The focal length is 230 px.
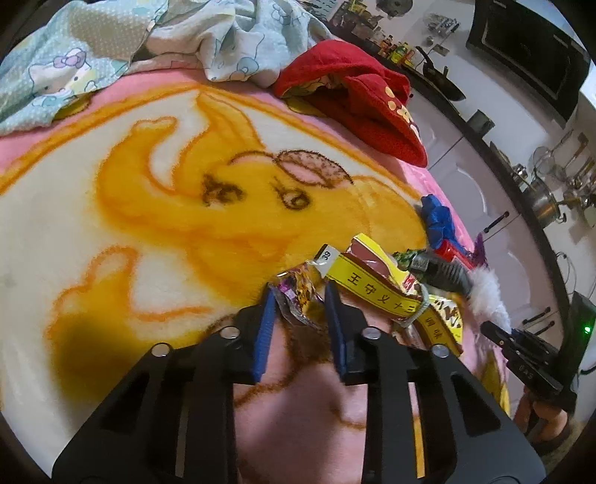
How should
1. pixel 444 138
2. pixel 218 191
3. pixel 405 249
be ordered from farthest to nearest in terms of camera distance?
pixel 444 138 → pixel 405 249 → pixel 218 191

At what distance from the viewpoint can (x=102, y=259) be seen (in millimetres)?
80

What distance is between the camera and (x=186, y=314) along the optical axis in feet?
0.298

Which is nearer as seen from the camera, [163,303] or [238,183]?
[163,303]

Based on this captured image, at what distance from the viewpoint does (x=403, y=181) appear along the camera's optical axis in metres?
0.300

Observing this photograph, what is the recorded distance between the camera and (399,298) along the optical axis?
0.130m

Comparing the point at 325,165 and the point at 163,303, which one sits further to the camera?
the point at 325,165

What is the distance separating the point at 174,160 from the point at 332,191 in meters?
0.128

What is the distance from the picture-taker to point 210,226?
121 mm

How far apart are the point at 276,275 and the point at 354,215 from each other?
0.326 feet

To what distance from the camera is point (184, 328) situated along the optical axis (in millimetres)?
87

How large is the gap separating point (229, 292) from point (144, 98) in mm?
195

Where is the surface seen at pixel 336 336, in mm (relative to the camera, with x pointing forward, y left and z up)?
(81, -15, -38)

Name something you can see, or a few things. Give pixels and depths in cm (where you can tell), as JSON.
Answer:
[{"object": "pale blue patterned cloth", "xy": [112, 52]}, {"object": "white sleeve", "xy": [488, 298], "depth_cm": 14.7}, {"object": "yellow carton", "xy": [376, 294], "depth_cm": 13.3}]

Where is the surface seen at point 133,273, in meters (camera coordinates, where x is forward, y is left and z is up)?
(0.086, 0.077, -0.017)

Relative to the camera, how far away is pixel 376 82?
220mm

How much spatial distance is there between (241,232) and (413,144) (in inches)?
9.94

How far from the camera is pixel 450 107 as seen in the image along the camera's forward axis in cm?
71.0
